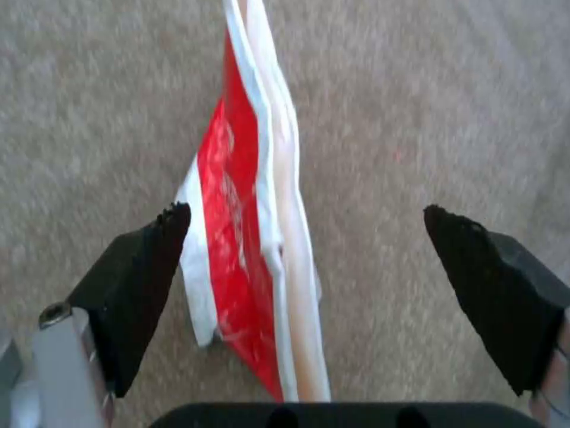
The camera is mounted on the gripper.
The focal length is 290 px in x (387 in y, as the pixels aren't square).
Prompt: Out of point [204, 357] and point [392, 96], which one is the farther away?
Response: Point [392, 96].

Prompt: What's the distance from my viewpoint to point [547, 361] in inches? A rough figure will do. Write numbers in words.
Response: Three inches.

Prompt: Depth reading at point [431, 85] in inches? A rough figure will do. Write numbers in words.
Response: Eleven inches.

